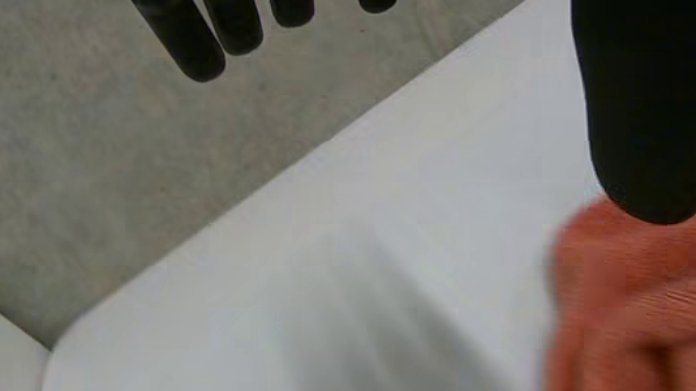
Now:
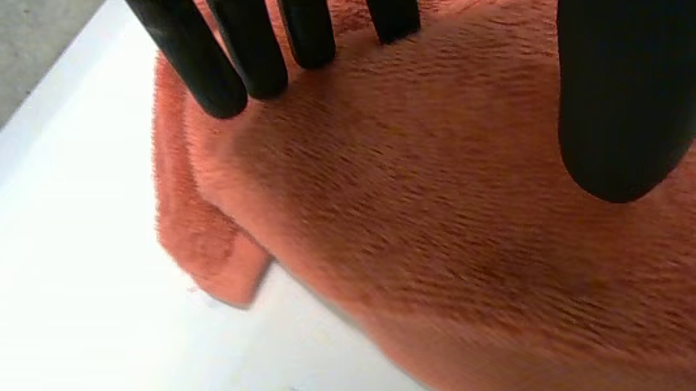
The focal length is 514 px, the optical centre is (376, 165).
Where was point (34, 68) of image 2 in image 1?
[307, 142]
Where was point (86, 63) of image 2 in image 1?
[370, 169]
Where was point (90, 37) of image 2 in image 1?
[369, 136]
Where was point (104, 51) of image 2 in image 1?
[394, 168]
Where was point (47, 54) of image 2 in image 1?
[321, 133]
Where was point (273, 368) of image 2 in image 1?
out of view
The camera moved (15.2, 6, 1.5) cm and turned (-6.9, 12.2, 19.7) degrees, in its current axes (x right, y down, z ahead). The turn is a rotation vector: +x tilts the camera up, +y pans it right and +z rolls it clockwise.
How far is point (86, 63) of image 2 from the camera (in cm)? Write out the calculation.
Same point in image 1: (370, 169)
Lens distortion: small
Corrected for the turn = (370, 169) rotated by (6.9, -12.2, -19.7) degrees = (251, 128)
Parallax in x = 251 - 86 = 165 px
Pixels from centre = 251 - 376 = -125 px
Depth = (focal length * move right - pixels from centre * move ahead) / parallax = (514 * 15.2 - (-125) * 1.5) / 165 = (7812.8 - (-187.5)) / 165 = 8000.3 / 165 = 48.5 cm
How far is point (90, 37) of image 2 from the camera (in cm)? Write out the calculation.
Same point in image 1: (369, 136)
Lens distortion: small
Corrected for the turn = (369, 136) rotated by (6.9, -12.2, -19.7) degrees = (238, 96)
Parallax in x = 238 - 90 = 148 px
Pixels from centre = 238 - 376 = -138 px
Depth = (focal length * move right - pixels from centre * move ahead) / parallax = (514 * 15.2 - (-138) * 1.5) / 148 = (7812.8 - (-207)) / 148 = 8019.8 / 148 = 54.2 cm
